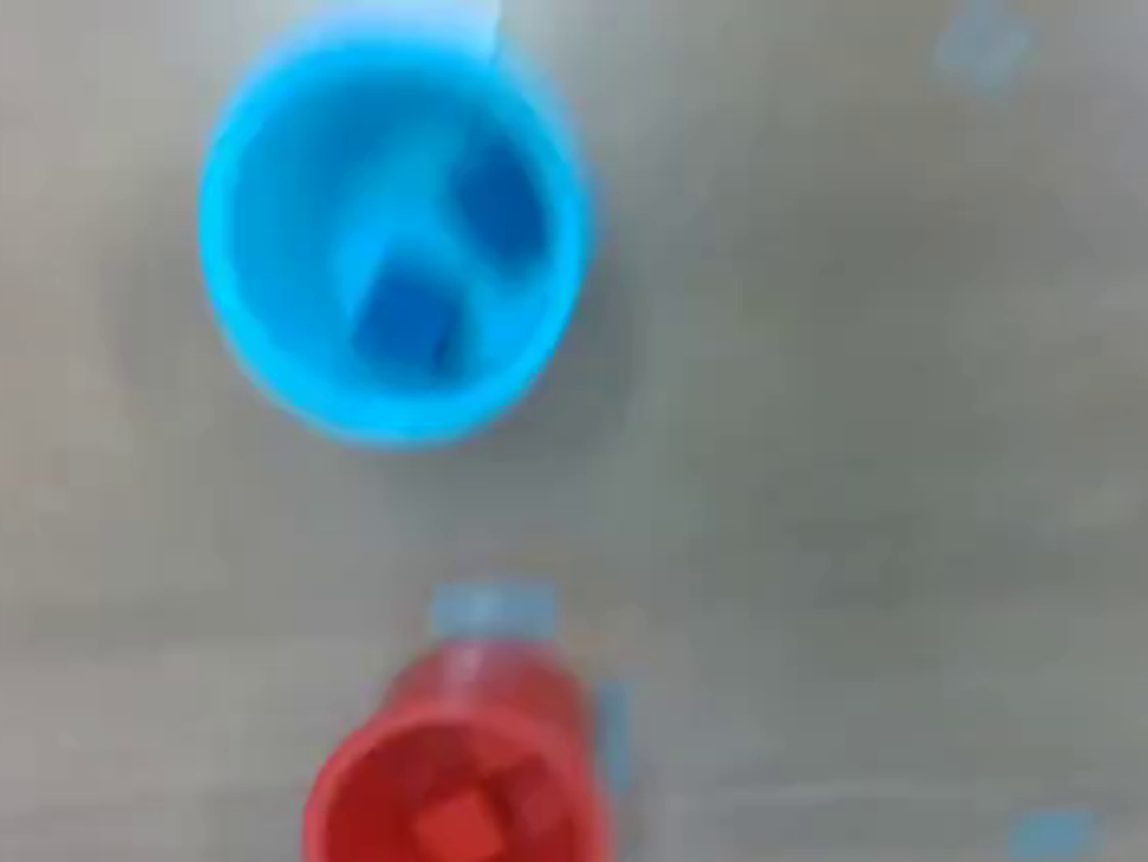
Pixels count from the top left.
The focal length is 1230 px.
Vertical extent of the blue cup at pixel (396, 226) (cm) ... 7.5
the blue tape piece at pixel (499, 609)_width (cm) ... 2.1
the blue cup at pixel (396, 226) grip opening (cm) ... 10.0
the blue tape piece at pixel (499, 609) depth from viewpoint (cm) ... 43.9
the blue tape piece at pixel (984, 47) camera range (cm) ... 37.7
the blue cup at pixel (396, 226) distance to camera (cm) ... 39.2
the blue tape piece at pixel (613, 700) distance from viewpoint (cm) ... 45.0
